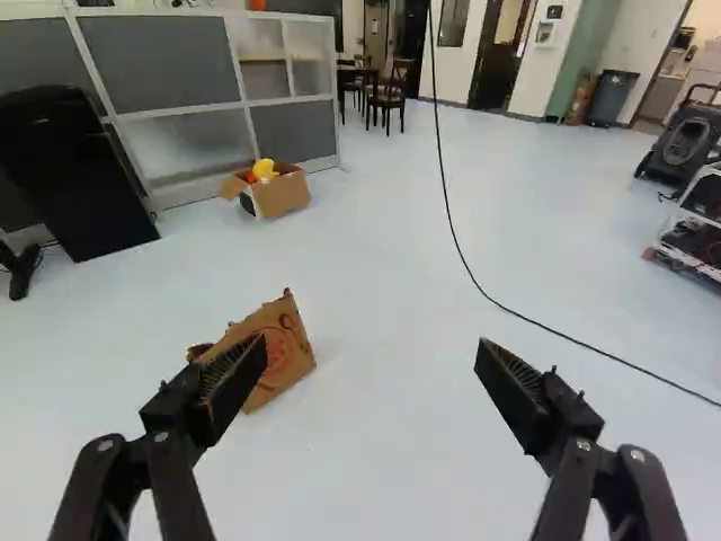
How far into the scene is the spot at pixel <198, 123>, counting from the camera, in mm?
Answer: 2089
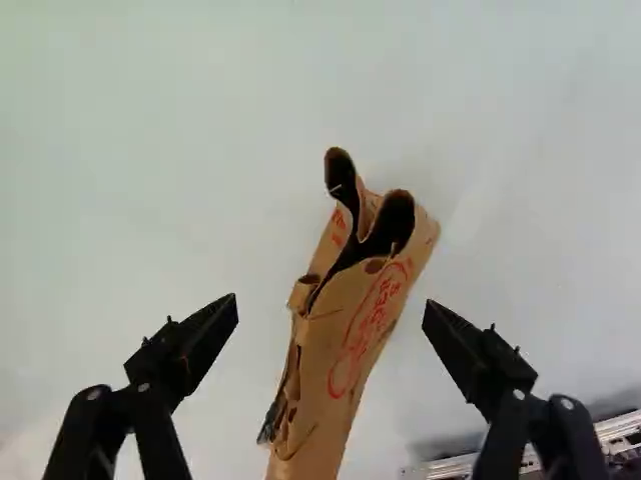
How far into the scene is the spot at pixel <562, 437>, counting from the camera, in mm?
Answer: 88
